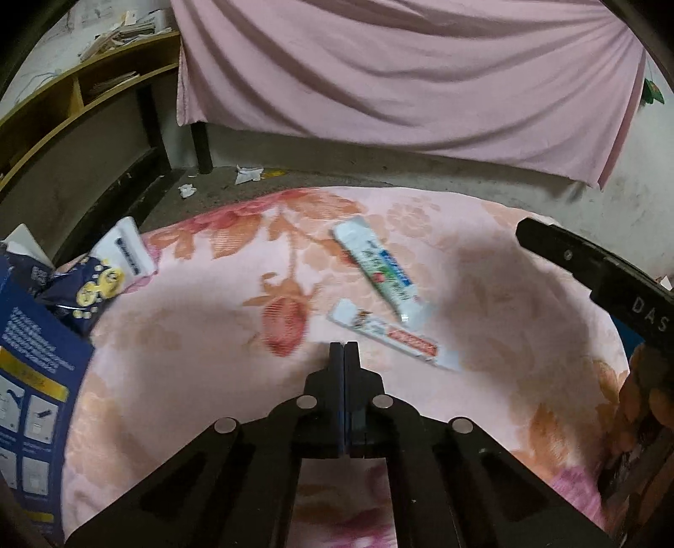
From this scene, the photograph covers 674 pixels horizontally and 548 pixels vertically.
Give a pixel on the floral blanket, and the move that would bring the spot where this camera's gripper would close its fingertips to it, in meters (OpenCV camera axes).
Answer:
[177,379], offset (-0.071, 0.007, -0.038)

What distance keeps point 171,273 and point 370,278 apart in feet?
0.404

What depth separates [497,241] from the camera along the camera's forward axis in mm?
171

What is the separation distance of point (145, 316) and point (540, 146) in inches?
44.48

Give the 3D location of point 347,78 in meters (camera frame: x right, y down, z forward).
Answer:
(0.028, -0.637, 0.612)

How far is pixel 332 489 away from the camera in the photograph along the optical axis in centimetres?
7.4

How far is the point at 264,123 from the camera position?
0.738m

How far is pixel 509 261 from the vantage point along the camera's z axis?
164mm

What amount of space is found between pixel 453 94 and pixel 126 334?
950 mm

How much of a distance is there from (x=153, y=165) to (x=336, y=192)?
4.108 feet

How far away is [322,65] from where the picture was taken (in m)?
0.577

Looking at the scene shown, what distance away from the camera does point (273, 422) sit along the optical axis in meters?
0.067

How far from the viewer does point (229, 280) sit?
5.31 inches

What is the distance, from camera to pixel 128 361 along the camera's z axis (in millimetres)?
91

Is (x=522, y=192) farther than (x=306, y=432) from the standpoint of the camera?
Yes

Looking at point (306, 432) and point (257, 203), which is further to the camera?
point (257, 203)

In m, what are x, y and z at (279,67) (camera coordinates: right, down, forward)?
(-0.182, -0.680, 0.579)

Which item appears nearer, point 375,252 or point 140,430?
point 140,430
